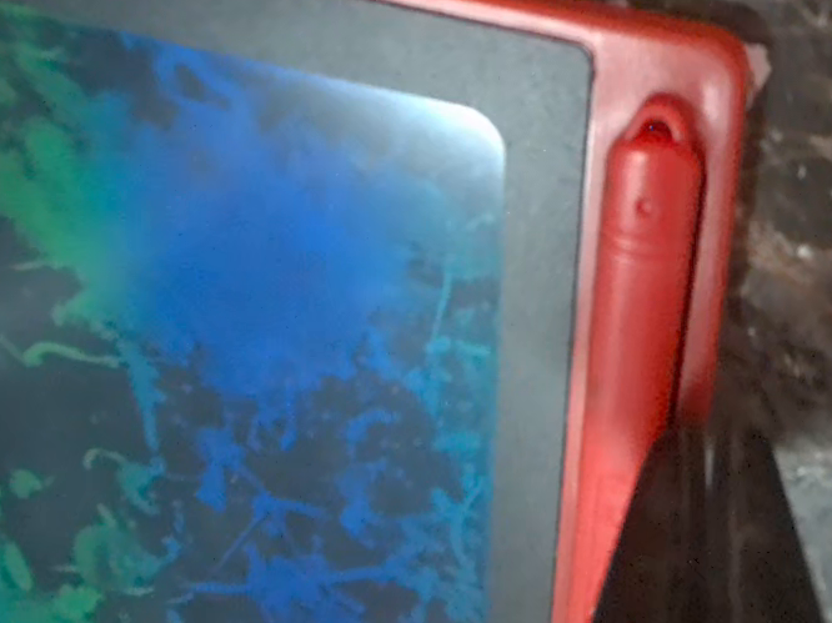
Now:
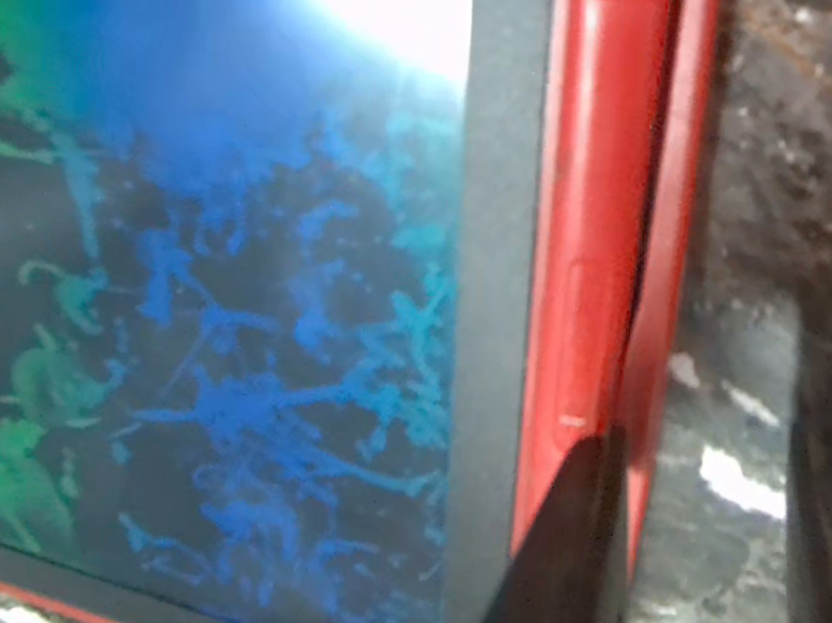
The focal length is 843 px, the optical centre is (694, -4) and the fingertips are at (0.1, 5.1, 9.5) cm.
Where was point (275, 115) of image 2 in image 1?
[325, 334]
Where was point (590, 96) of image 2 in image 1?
[617, 340]
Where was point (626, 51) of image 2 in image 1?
[649, 303]
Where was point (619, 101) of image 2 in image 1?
[643, 345]
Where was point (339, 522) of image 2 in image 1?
out of view
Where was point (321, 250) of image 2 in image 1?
[366, 450]
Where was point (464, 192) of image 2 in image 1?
[498, 405]
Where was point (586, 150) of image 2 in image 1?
[614, 385]
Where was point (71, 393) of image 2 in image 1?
[129, 565]
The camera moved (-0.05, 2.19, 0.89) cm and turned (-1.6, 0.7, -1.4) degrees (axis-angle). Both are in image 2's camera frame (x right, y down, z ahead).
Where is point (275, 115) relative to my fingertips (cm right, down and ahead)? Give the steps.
Same point in image 1: (325, 334)
Lens distortion: small, but non-square pixels can throw off triangulation
Depth by eye: about 9.5 cm
Right of the camera = (x - centre x) * depth / focal length = (275 - 694) * 9.5 / 843 = -4.7 cm
Down from the camera = (y - centre y) * depth / focal length = (115 - (-4)) * 9.5 / 843 = 1.3 cm
From the fingertips = (right, down, depth) - fingertips = (-4.7, 1.3, 9.5) - (0.1, 5.1, 9.5) = (-4.8, -3.8, 0.0) cm
Would closing now pinch that exact spot? no
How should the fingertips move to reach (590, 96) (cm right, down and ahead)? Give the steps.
Same point in image 1: (617, 340)
Lens distortion: small, but non-square pixels can throw off triangulation
Depth by eye: about 8.3 cm
Right of the camera = (x - centre x) * depth / focal length = (590 - 694) * 8.3 / 843 = -1.0 cm
Down from the camera = (y - centre y) * depth / focal length = (96 - (-4)) * 8.3 / 843 = 1.0 cm
From the fingertips = (right, down, depth) - fingertips = (-1.0, 1.0, 8.3) - (0.1, 5.1, 9.5) = (-1.1, -4.1, -1.2) cm
Would closing now pinch that exact spot? no
